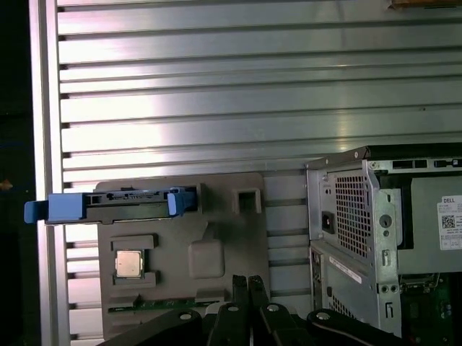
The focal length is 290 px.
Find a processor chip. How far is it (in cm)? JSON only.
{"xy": [128, 259], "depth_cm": 35.4}
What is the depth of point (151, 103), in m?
0.38
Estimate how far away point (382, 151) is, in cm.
21.3
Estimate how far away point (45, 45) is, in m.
0.38
